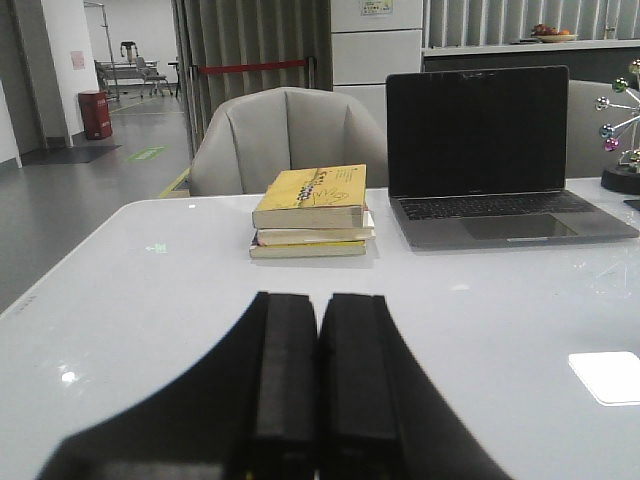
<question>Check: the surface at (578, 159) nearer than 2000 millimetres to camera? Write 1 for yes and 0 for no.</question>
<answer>1</answer>
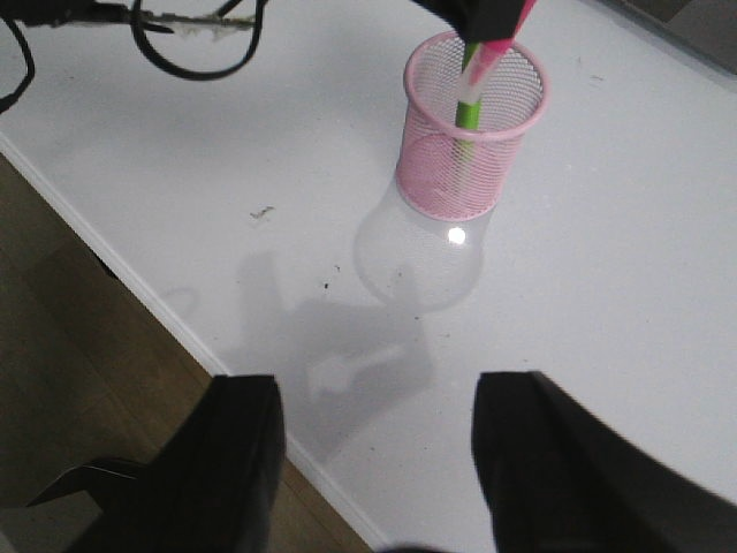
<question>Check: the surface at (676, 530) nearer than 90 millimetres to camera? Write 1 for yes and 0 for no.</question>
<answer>1</answer>
